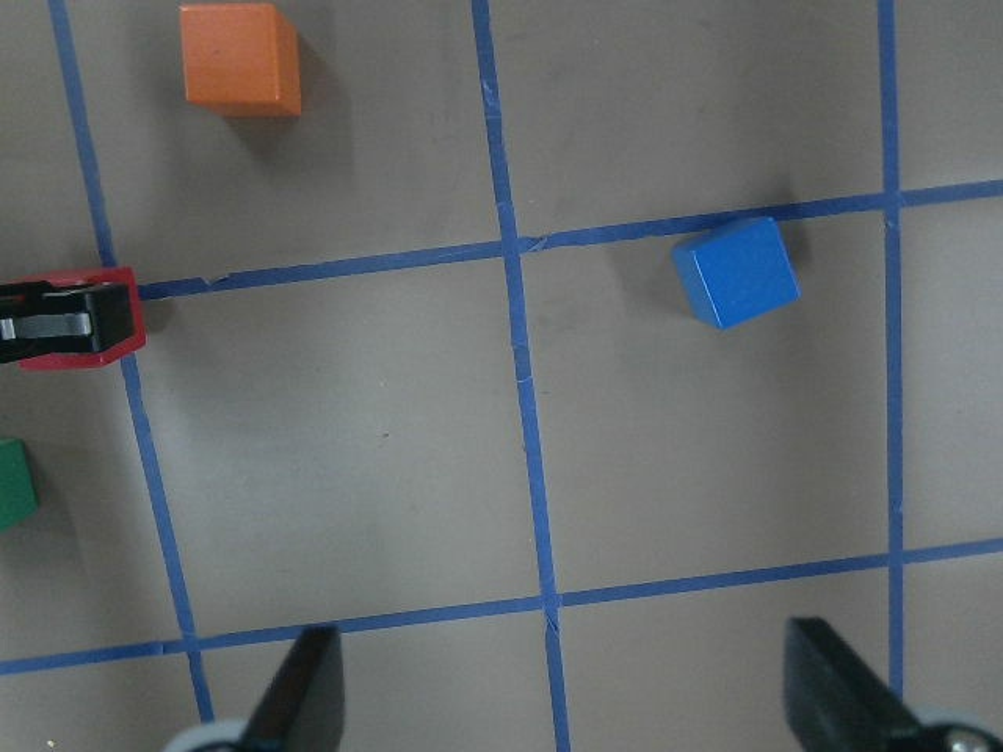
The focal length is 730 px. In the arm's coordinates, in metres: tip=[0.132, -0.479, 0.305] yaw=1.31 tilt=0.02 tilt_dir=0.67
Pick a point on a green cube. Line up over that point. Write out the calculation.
Green cube: pixel (19, 502)
Going straight down, the gripper lands at: (515, 406)
Error right in the picture ≈ -0.312 m
Error up in the picture ≈ -0.049 m
Picture right, in the arm's axes = (cos(yaw), sin(yaw)) = (cos(1.31), sin(1.31)) = (0.258, 0.966)
Picture up, in the arm's axes = (-sin(yaw), cos(yaw)) = (-0.966, 0.258)
Move = error right · picture right + error up · picture up = -0.312 · (0.258, 0.966) + (-0.049) · (-0.966, 0.258) = (-0.033, -0.314) m
Goal = tip + move = (0.132, -0.479) + (-0.033, -0.314) = (0.099, -0.793) m
Distance to move = √((-0.033)² + (-0.314)²) = 0.316 m
Already lined up (within 0.02 m)? 0.316 ≥ 0.02, so no
